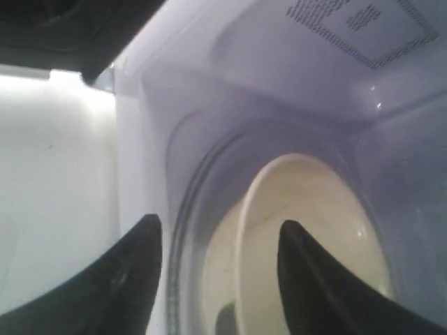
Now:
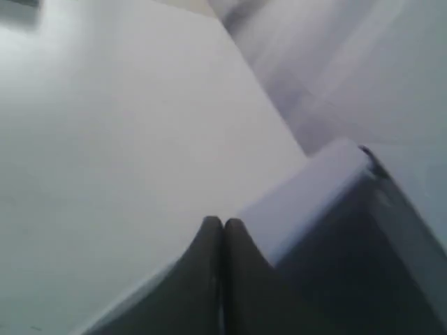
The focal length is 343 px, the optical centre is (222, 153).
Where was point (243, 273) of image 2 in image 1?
on the gripper
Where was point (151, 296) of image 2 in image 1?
on the gripper
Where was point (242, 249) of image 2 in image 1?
on the gripper
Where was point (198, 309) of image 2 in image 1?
on the gripper
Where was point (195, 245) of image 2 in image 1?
on the gripper
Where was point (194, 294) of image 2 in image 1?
on the gripper
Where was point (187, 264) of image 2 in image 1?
on the gripper
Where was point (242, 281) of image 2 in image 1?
on the gripper
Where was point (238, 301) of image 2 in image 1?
on the gripper
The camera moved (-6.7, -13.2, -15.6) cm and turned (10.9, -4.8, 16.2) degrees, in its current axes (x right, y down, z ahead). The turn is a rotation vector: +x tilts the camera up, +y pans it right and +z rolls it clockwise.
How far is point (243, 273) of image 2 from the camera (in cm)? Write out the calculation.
In image 1: it moves with the camera, so can't triangulate
Depth ≈ 8.2 cm
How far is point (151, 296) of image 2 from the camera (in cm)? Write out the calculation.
In image 1: it moves with the camera, so can't triangulate
Depth ≈ 7.0 cm
